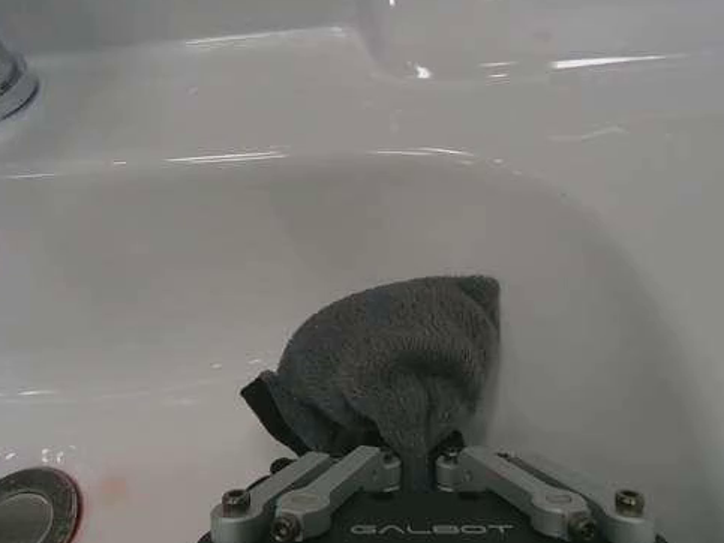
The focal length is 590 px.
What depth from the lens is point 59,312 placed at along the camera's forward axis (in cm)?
27.9

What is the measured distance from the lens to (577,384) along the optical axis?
172mm

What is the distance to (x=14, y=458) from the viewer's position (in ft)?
0.96

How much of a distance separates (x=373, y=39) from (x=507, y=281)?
133 millimetres

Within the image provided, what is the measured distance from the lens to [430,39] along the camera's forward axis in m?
0.25

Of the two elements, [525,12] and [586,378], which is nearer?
[586,378]

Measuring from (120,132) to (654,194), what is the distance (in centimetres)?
21.3

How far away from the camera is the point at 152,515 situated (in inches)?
10.54

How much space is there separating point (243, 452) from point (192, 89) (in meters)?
0.17

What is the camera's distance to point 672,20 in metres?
0.24

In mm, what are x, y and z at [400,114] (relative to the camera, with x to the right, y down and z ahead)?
(16, -63, 240)

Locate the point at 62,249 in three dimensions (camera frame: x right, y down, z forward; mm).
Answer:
(-132, -9, 260)

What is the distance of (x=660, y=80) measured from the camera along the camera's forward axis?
0.757 ft

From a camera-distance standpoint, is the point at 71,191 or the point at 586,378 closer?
the point at 586,378

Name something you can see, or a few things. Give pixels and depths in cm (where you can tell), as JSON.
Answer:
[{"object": "dark grey towel", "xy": [390, 354]}, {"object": "drain", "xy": [11, 527], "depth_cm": 27.3}]

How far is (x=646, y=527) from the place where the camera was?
0.371 ft

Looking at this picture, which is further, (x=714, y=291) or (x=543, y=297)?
(x=543, y=297)

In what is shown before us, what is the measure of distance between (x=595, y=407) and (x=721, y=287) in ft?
0.16
